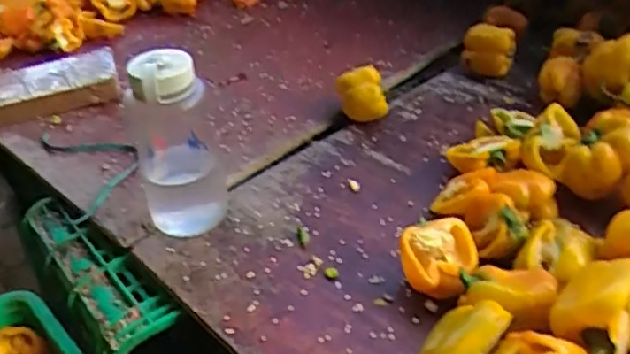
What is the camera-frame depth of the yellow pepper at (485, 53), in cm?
103.5
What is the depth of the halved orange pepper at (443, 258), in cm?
64.2
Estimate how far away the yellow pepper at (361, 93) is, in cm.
91.7
